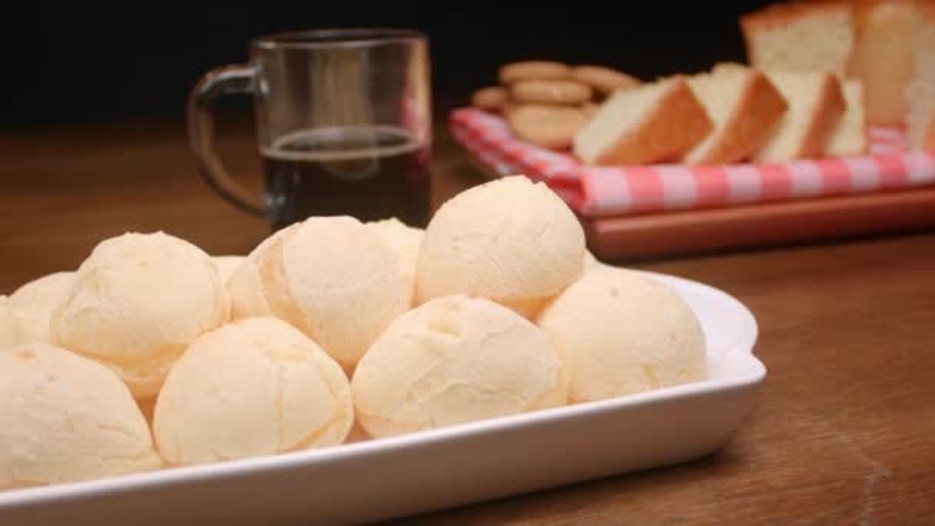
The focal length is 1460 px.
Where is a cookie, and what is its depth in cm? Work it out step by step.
Location: (551, 91)
Opposite edges: (509, 91), (592, 94)
Size in the image = sqrt((592 - 509)^2 + (94 - 91)^2) = 83 px
Physical size ≈ 4.9 cm
Depth = focal length * physical size / size in the image = 1460 * 4.9 / 83 = 86.2 cm
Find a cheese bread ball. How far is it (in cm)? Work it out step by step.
Location: (455, 368)
Opposite edges: (351, 385), (557, 352)
Size in the image = sqrt((557 - 351)^2 + (385 - 352)^2) = 209 px
Physical size ≈ 6.5 cm
Depth = focal length * physical size / size in the image = 1460 * 6.5 / 209 = 45.4 cm
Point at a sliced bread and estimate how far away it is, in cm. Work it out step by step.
Location: (645, 125)
Opposite edges: (572, 146), (703, 106)
Size in the image = sqrt((703 - 572)^2 + (146 - 106)^2) = 137 px
Physical size ≈ 7.4 cm
Depth = focal length * physical size / size in the image = 1460 * 7.4 / 137 = 78.9 cm
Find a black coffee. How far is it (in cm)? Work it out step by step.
Location: (348, 176)
Opposite edges: (266, 176), (428, 176)
Size in the image = 428 - 266 = 162 px
Physical size ≈ 7.5 cm
Depth = focal length * physical size / size in the image = 1460 * 7.5 / 162 = 67.6 cm
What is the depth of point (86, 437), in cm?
44.4
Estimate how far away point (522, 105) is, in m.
0.871
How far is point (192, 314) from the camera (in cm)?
46.6
